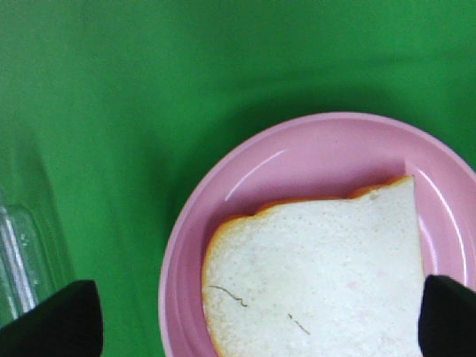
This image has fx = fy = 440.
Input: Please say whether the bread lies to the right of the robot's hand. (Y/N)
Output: Y
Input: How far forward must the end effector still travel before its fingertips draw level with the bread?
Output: approximately 11.4 cm
